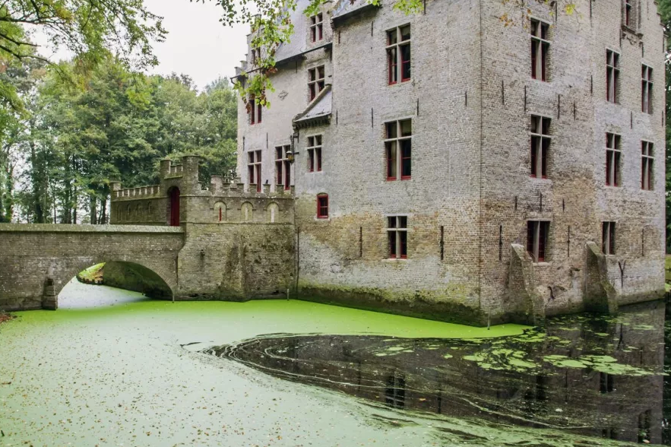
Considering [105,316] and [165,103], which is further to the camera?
[165,103]

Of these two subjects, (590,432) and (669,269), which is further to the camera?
(669,269)

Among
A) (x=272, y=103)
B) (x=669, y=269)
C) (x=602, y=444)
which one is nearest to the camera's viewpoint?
(x=602, y=444)

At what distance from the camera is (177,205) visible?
67.7 ft

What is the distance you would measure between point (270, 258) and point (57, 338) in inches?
340

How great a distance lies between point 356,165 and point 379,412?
10.7 metres

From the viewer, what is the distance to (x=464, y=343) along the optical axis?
43.0ft

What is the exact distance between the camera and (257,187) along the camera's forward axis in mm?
20395

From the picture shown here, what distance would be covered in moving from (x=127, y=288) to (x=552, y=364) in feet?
54.1

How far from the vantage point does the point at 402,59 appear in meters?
16.9

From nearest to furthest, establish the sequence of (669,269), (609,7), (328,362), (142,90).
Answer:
(328,362), (142,90), (609,7), (669,269)

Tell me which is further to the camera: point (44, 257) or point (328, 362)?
point (44, 257)

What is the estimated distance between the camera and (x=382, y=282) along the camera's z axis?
17210mm

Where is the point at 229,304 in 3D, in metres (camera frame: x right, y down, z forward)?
(-3.37, 2.51, 18.16)

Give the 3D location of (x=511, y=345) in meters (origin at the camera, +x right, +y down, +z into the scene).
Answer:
(3.70, 2.56, 12.96)

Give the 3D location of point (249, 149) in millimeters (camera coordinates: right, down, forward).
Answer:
(-3884, -3324, 25371)

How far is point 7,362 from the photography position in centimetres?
983

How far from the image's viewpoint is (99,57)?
1381 centimetres

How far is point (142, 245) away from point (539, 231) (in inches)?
460

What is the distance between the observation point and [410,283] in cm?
1647

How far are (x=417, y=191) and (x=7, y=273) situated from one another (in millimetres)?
11532

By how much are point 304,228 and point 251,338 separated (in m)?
7.14

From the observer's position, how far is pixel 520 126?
15.8 m
